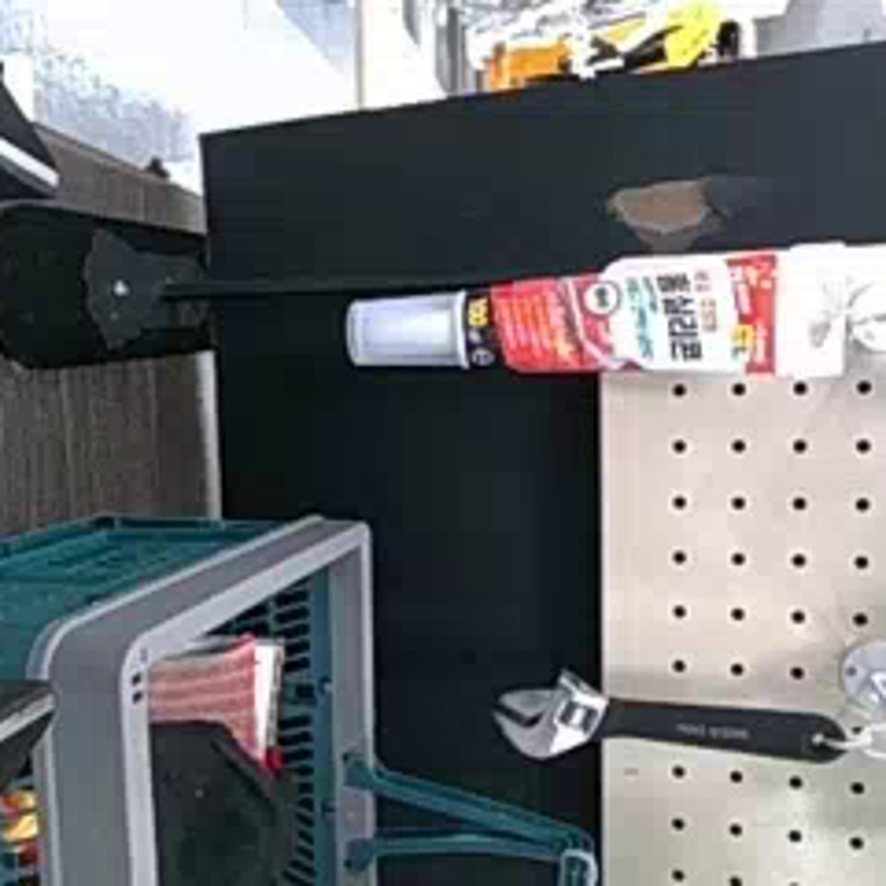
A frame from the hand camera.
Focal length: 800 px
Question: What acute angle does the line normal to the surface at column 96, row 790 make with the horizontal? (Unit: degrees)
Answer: roughly 0°

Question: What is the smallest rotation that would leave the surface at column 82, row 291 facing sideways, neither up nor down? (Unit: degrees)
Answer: roughly 86°

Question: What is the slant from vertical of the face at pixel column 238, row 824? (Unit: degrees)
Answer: roughly 41°

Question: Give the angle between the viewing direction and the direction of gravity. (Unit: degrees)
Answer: roughly 78°

